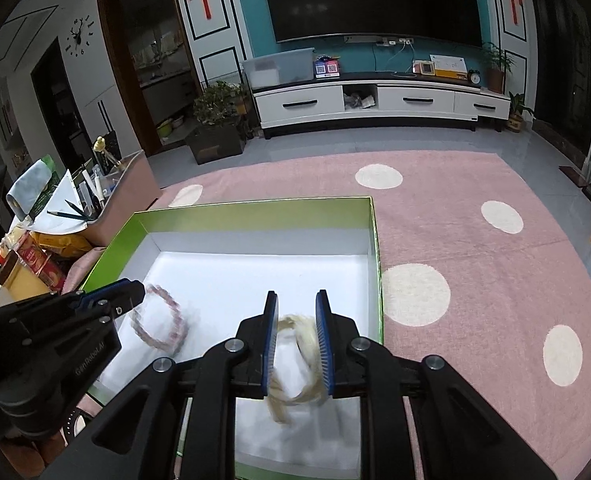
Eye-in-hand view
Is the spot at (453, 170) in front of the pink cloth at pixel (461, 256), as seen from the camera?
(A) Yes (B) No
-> B
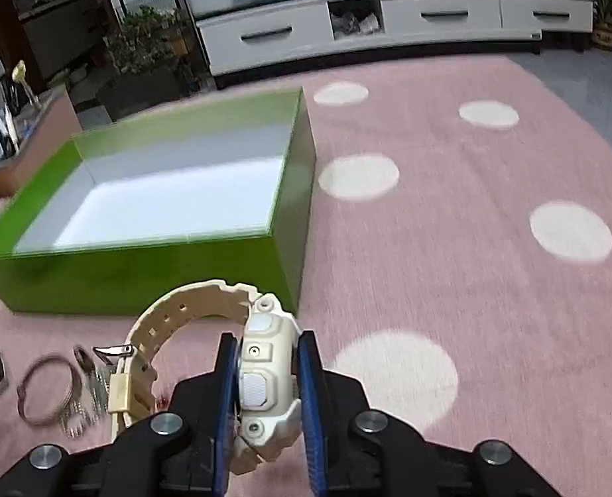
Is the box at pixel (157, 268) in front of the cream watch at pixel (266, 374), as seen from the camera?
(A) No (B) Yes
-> A
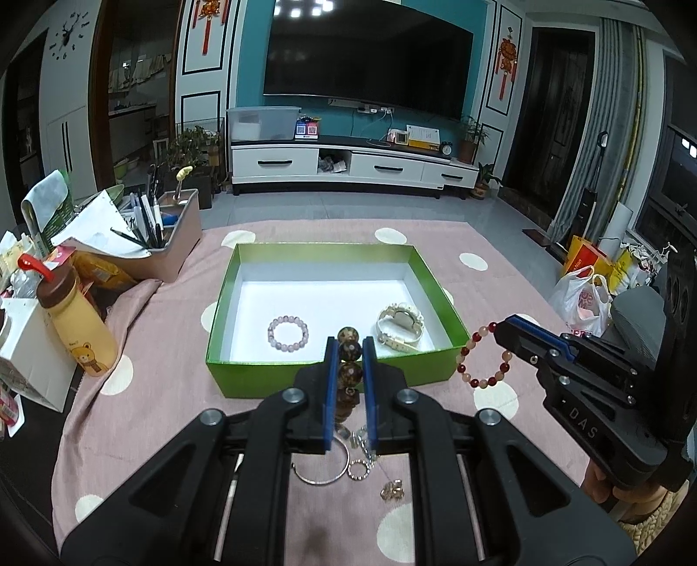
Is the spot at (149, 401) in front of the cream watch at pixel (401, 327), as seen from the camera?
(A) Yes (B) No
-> A
